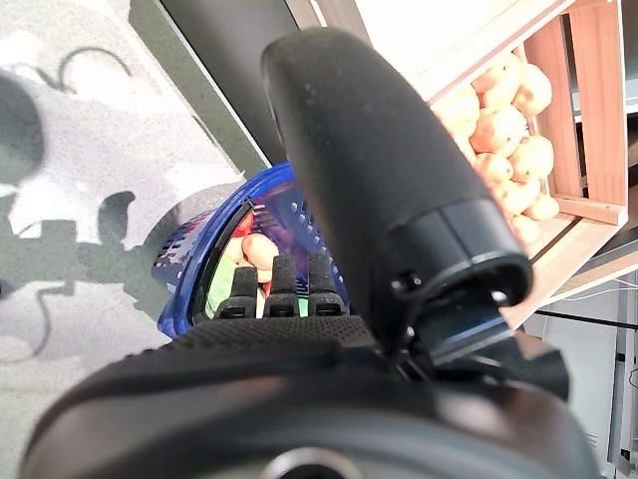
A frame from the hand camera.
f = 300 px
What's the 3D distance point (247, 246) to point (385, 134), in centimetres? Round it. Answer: It's about 53 cm.
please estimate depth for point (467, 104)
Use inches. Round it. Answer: Depth: 15 in.
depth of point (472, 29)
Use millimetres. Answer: About 413 mm from the camera.
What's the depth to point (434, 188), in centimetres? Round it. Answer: I'd say 6 cm.
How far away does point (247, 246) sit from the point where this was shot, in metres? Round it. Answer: It's roughly 0.57 m from the lens.
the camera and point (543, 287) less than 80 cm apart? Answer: Yes.
